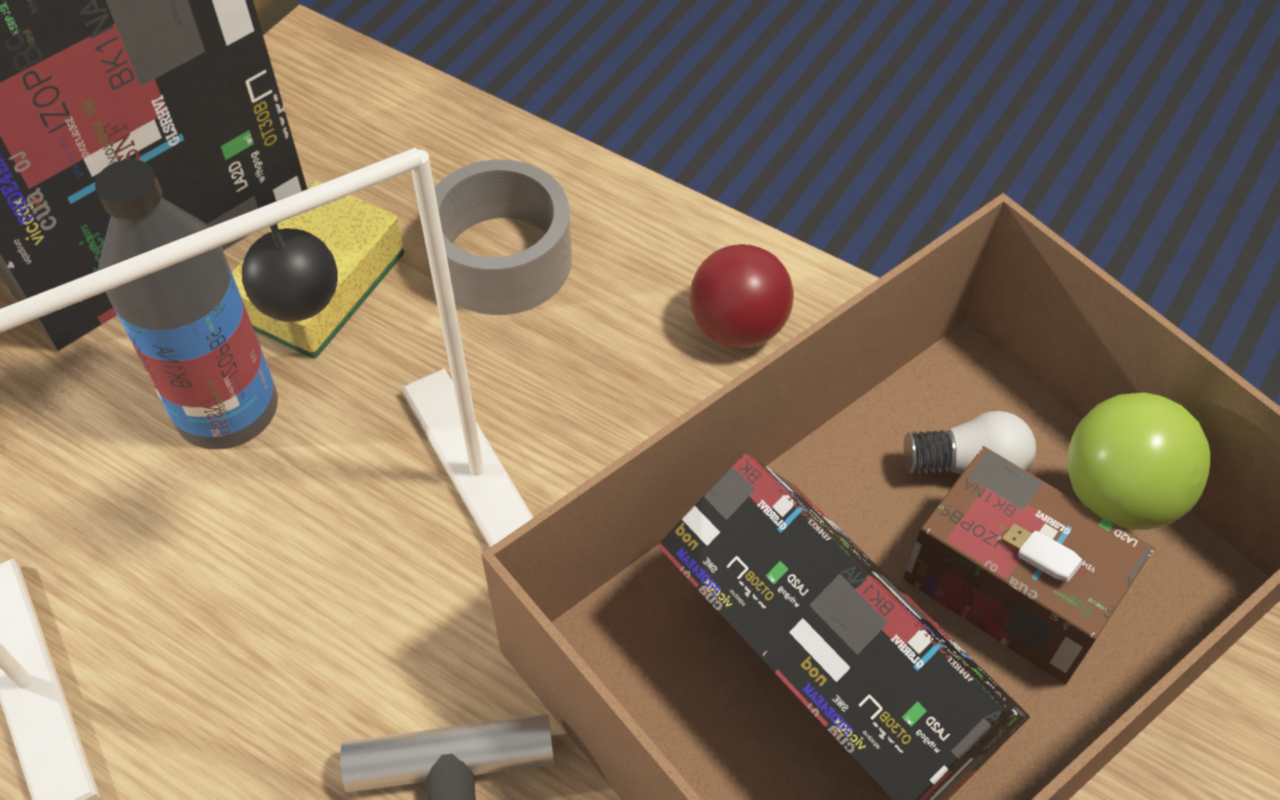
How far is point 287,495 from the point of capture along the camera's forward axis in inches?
32.99

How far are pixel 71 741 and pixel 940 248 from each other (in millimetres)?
554

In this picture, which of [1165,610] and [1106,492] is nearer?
[1106,492]

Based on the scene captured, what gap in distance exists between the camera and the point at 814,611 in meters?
0.681

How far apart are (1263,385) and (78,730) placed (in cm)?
155.0

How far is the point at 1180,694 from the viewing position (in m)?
0.766

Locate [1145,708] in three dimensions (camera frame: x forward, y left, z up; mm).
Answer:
(637, -234, -143)

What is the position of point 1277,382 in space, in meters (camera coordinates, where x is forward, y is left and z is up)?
(1.804, -0.836, 0.023)

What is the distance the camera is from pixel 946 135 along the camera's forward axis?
2.055 metres

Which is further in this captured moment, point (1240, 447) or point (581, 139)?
point (581, 139)

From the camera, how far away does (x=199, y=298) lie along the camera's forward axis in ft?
2.452

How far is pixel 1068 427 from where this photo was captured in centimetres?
86.3

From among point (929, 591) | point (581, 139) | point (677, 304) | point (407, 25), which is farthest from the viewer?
point (407, 25)

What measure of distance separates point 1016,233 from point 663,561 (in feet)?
0.940

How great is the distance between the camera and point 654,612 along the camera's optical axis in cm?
79.1

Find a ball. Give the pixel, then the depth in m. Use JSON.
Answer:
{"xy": [290, 275], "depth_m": 0.607}

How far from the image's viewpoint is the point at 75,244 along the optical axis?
85.1 cm

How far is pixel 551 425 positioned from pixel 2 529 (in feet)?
1.099
